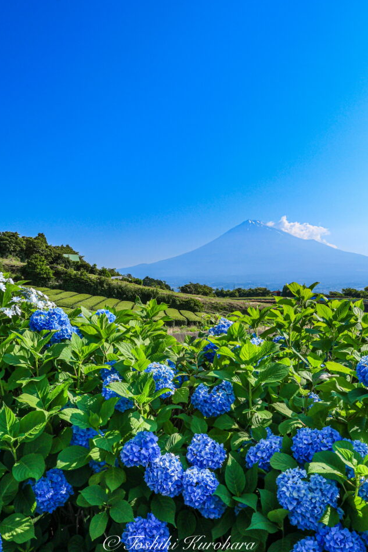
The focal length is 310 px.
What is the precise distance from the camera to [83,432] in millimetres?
1199

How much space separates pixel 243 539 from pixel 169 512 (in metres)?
0.26

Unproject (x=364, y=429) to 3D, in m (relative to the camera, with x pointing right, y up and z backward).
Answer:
(0.67, -0.57, -1.18)

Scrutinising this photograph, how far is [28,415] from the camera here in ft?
3.82

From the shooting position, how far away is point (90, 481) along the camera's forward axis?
114cm

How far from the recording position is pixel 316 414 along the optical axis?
48.3 inches

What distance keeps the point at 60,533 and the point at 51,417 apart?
44 centimetres

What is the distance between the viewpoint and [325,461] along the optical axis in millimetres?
1020

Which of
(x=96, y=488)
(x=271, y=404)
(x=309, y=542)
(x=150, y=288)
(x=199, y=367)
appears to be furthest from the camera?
(x=150, y=288)

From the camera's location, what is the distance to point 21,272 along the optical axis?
33.6m

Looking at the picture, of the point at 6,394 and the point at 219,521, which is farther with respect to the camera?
the point at 6,394

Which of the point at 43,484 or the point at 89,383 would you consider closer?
the point at 43,484

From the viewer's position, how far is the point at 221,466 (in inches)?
46.8

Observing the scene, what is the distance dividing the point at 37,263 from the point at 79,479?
36657 mm

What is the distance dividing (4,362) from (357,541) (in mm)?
1559

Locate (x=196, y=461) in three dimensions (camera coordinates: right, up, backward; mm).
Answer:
(44, -664, -1140)

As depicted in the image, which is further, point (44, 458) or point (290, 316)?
point (290, 316)

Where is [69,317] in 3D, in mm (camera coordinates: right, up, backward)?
(-774, -283, -2110)

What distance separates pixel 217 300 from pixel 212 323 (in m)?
31.2

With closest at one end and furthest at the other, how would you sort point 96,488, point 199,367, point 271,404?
point 96,488
point 271,404
point 199,367

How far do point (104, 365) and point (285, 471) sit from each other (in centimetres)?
83

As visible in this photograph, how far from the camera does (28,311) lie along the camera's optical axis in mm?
2259

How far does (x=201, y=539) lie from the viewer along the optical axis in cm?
114
